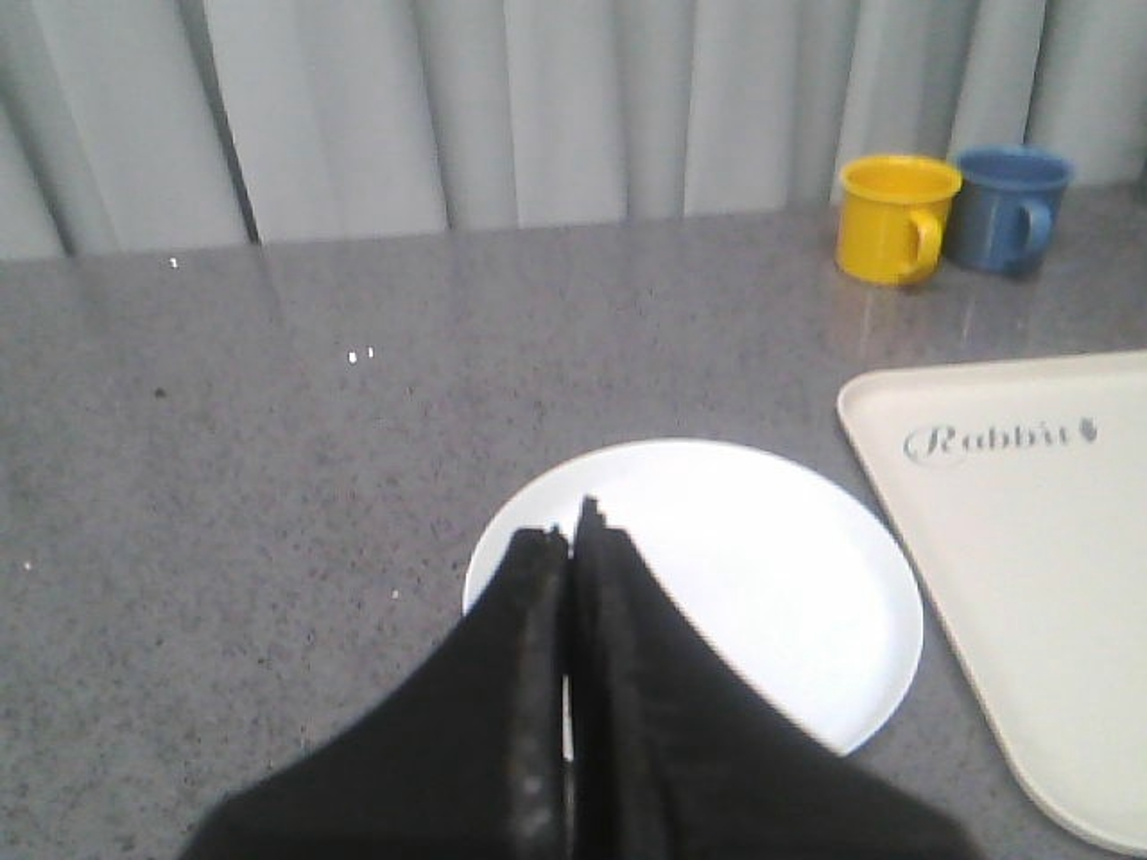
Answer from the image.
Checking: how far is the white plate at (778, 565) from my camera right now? 15.8 in
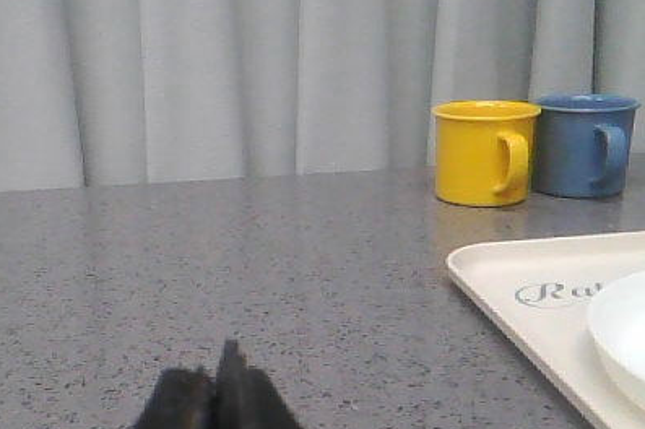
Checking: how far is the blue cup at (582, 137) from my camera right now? 23.0 in
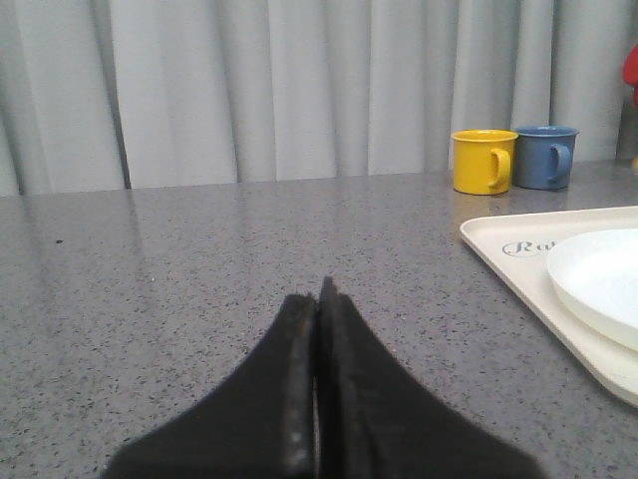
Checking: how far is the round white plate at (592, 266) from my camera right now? 14.4 in
